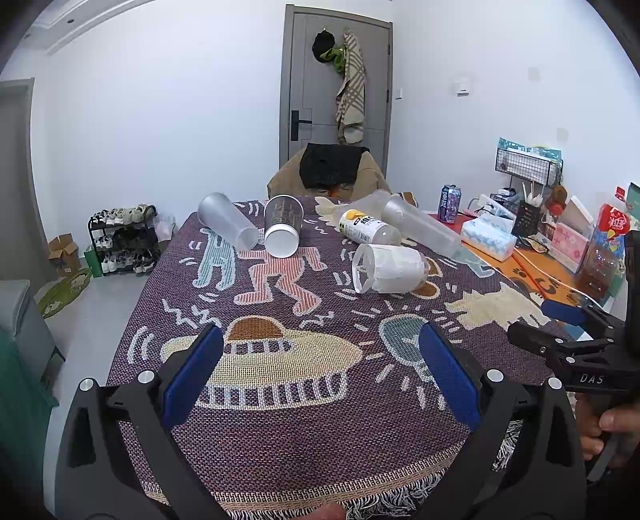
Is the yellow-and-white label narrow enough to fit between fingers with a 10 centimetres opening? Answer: yes
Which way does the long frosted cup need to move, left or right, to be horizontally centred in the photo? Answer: left
